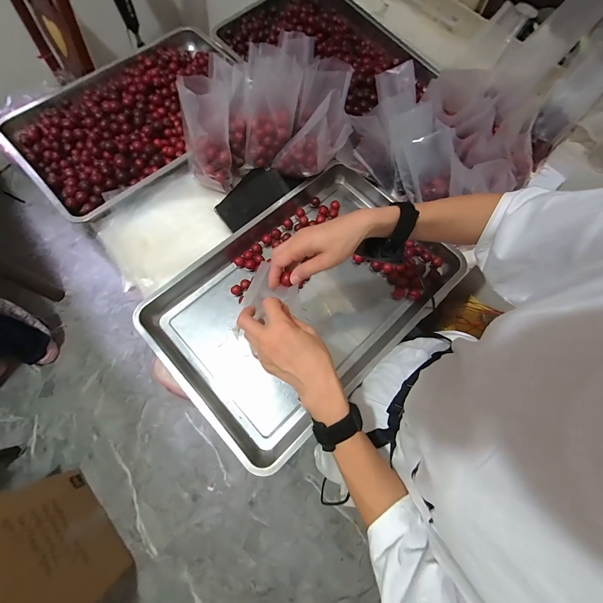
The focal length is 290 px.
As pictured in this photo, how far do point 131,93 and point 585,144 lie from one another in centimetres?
116.8

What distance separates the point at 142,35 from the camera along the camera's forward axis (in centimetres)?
179.1

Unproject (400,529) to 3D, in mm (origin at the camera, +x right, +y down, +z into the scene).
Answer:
(100, 229, 291)

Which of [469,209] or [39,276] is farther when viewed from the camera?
[39,276]

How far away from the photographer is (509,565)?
0.178 meters

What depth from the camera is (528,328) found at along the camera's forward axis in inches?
9.67

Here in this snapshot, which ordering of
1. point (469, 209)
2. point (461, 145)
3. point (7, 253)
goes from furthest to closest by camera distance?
point (7, 253) → point (461, 145) → point (469, 209)

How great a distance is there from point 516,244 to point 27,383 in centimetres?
191.8

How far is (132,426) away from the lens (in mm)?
1332

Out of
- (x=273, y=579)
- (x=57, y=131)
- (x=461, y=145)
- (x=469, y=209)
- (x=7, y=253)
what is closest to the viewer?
(x=469, y=209)

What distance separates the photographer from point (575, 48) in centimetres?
67.9

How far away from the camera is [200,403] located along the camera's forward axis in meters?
0.514

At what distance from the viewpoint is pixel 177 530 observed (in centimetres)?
117.6

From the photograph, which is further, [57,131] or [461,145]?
[57,131]

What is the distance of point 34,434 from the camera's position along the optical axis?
129.4cm

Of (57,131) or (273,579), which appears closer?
(57,131)

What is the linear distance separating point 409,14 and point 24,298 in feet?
6.136

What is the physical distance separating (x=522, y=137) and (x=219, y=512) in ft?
5.264

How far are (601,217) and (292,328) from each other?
315 millimetres

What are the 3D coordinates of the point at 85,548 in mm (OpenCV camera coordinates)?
(-775, 890, 1040)

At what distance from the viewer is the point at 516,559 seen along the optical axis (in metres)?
0.175

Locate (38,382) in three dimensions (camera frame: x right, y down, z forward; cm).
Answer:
(-125.1, 38.7, 137.6)

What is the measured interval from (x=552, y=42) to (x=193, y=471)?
189.6cm
